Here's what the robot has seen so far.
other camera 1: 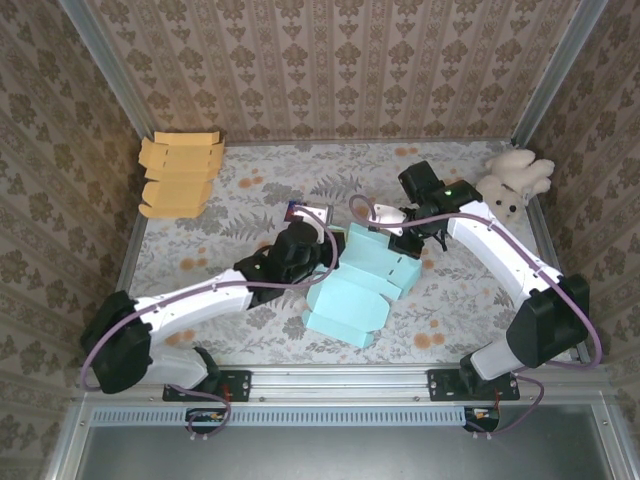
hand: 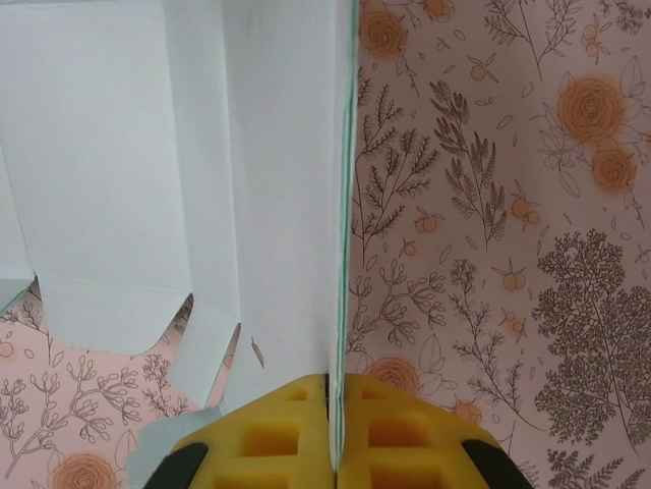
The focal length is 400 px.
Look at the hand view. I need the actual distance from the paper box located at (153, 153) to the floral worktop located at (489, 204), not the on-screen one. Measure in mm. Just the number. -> 199
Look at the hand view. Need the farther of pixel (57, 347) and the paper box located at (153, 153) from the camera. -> pixel (57, 347)
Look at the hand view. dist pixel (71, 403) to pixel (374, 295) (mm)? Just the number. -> 200
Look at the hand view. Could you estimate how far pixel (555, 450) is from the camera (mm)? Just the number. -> 267
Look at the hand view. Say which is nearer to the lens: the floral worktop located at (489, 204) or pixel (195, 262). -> pixel (195, 262)
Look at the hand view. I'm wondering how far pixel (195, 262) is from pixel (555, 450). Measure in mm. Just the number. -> 266
